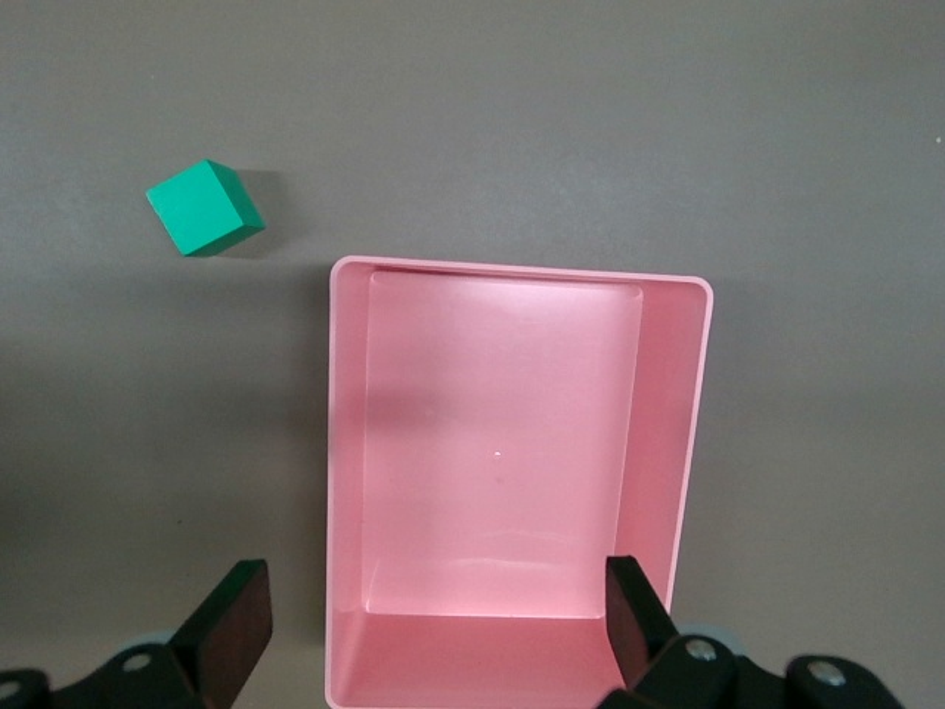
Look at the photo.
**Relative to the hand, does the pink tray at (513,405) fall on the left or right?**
right

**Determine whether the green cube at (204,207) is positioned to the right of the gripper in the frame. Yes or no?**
No

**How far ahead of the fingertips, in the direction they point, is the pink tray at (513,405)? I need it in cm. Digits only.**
30.5

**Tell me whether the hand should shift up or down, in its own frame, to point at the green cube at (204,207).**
up

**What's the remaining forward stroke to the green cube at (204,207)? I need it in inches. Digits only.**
9.5

